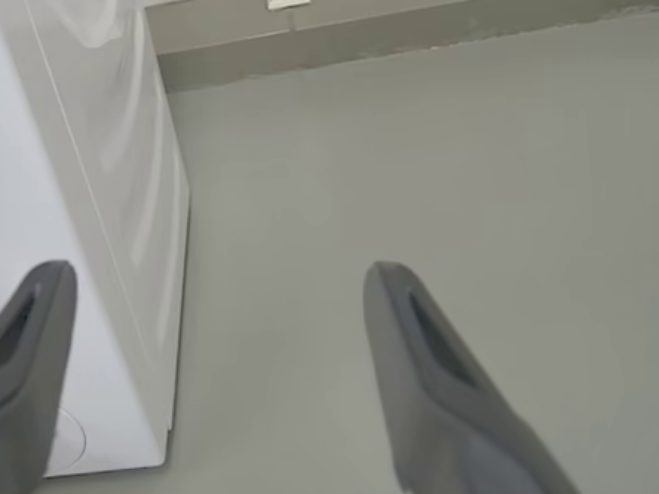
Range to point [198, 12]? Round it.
about 1.35 m
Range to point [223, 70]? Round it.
about 1.26 m
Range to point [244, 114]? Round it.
about 1.18 m
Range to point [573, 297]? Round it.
about 0.80 m
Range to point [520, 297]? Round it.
about 0.81 m
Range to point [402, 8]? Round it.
about 1.26 m
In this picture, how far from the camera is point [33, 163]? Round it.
about 0.43 m
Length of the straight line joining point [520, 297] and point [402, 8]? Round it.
about 0.64 m
